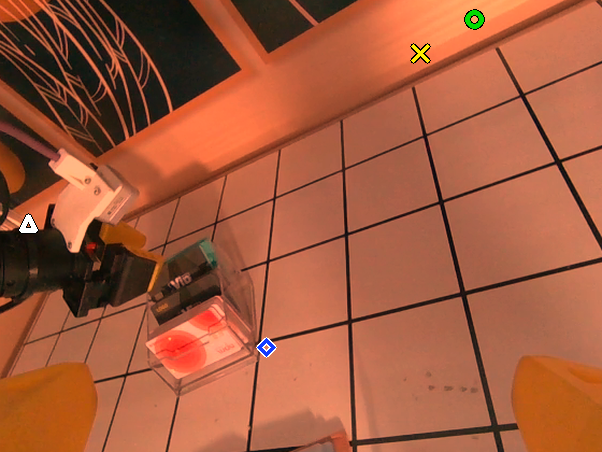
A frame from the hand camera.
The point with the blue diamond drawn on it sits 414 mm from the camera.
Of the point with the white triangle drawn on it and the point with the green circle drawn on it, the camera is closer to the point with the green circle drawn on it.
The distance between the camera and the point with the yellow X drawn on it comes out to 538 mm.
